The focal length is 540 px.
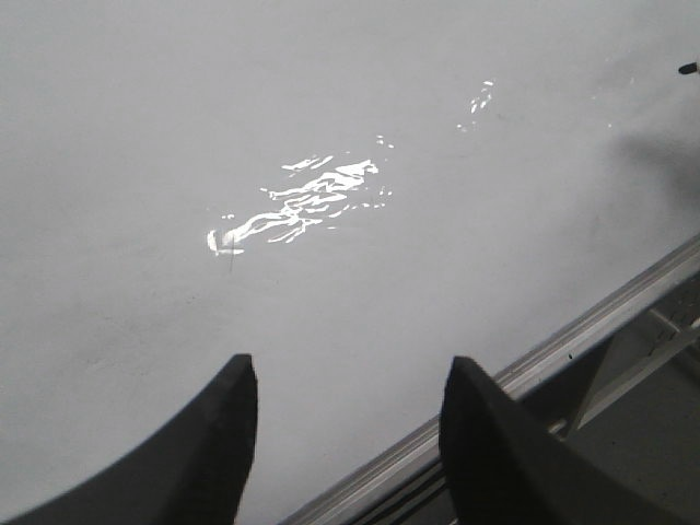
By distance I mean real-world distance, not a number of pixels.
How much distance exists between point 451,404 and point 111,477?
0.203 feet

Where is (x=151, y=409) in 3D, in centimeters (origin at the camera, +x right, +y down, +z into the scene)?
(-8.7, 7.4, 23.8)

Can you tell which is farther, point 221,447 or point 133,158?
point 133,158

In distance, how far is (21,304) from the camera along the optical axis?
0.719ft

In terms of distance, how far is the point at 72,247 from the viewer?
0.733 feet

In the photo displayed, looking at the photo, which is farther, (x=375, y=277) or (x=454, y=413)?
(x=375, y=277)

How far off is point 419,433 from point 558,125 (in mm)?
182

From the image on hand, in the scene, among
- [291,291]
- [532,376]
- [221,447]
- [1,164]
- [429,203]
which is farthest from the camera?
[532,376]

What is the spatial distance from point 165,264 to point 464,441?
0.172 metres

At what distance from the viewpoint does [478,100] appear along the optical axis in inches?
11.01

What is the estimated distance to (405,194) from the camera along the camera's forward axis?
0.270 m

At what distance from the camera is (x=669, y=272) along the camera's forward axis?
326mm

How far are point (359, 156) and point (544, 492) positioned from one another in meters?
0.207

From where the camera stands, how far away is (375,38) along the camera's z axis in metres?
0.258

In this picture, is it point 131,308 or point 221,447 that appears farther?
point 131,308

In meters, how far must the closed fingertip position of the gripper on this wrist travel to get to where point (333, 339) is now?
0.147

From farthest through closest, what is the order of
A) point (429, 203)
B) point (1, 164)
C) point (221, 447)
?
1. point (429, 203)
2. point (1, 164)
3. point (221, 447)

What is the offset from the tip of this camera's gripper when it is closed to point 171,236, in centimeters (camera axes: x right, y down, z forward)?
(-7.8, -3.5, 11.8)

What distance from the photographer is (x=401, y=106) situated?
0.266 metres

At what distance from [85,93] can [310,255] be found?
0.116 m

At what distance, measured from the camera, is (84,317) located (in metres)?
0.226

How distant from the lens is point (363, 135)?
0.856 feet

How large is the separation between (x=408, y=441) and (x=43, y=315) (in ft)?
0.594

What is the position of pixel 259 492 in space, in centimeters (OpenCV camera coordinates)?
(-4.3, 11.9, 25.7)

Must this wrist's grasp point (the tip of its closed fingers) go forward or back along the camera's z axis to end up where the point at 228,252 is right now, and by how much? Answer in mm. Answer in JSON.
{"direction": "forward", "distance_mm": 127}

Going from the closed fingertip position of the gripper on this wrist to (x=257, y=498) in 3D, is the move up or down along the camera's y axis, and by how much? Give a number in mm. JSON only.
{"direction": "down", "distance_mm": 89}

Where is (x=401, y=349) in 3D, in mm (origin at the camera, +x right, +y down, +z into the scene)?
(26, 55, 275)
